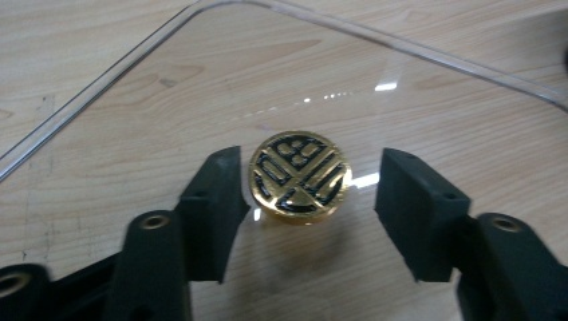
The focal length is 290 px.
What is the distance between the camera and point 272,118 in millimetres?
148

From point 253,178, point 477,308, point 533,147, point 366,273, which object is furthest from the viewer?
point 533,147

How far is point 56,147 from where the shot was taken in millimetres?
138

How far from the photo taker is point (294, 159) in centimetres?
9.6

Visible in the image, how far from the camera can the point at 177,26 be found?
186 millimetres

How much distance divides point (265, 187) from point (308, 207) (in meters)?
0.015

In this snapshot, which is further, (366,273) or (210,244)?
(366,273)

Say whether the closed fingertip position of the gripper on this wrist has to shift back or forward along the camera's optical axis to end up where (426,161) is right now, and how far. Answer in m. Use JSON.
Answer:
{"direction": "forward", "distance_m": 0.022}

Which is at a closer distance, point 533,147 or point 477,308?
point 477,308

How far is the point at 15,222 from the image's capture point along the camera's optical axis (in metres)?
0.119

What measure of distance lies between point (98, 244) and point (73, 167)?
42mm

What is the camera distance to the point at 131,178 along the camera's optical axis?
0.130 m

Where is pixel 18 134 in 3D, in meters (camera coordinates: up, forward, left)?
(0.013, 0.142, 0.131)

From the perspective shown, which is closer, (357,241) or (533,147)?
(357,241)

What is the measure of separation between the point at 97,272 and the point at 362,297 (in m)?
0.085

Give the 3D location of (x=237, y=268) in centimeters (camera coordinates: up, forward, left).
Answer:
(-4.1, 11.1, 1.8)

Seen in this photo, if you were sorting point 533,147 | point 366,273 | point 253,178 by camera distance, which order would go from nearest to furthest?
point 253,178 → point 366,273 → point 533,147

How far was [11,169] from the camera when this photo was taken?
13.2cm

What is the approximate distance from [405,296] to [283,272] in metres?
0.046

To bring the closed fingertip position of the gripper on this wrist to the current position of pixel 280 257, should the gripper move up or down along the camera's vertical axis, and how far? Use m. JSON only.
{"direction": "down", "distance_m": 0.030}

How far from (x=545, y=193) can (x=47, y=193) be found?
21.9cm

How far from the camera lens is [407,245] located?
8.4 cm

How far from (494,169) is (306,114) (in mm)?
92

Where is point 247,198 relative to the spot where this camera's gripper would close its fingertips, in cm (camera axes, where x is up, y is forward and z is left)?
(-0.8, 0.9, 2.5)

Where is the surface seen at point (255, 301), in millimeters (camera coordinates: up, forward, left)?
(-51, 105, 10)

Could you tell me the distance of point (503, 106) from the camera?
0.505 ft

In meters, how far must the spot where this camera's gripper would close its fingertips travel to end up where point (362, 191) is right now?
0.029
